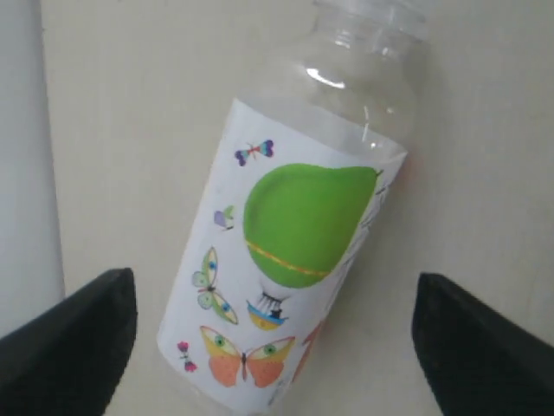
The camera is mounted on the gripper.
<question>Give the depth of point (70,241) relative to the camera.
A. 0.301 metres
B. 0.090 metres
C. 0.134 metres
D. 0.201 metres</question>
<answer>A</answer>
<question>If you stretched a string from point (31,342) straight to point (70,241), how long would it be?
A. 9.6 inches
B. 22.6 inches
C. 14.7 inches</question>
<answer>A</answer>
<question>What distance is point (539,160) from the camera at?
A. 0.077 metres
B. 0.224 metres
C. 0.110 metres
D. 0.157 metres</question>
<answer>D</answer>
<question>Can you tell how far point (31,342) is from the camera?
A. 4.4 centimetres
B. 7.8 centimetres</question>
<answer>B</answer>
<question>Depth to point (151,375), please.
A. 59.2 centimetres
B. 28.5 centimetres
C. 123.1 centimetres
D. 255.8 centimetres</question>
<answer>B</answer>
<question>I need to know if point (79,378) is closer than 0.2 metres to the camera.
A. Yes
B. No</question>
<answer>A</answer>
